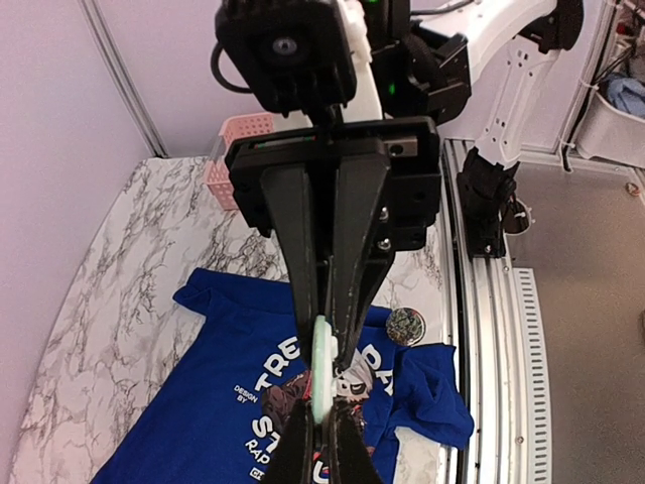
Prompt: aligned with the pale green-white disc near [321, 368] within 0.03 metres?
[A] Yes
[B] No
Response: [A]

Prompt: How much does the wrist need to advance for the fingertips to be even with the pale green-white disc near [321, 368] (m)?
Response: 0.007 metres

